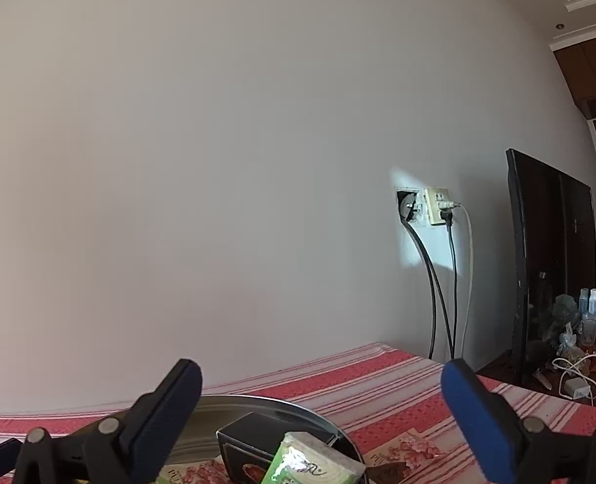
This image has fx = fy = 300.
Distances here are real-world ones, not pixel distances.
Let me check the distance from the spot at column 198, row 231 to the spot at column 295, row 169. 191 mm.
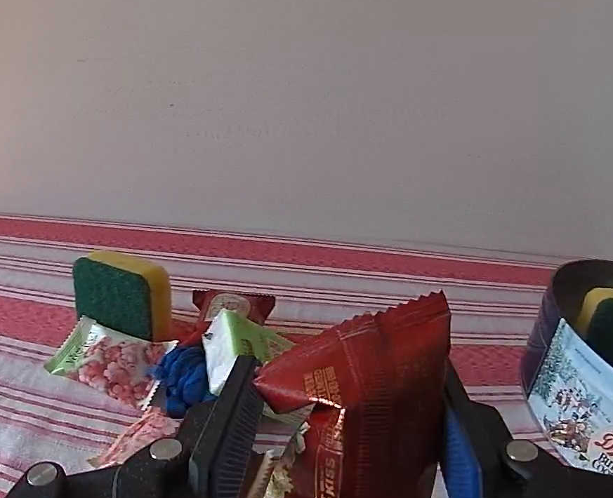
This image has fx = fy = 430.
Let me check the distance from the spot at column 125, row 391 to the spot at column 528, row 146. 479 mm.
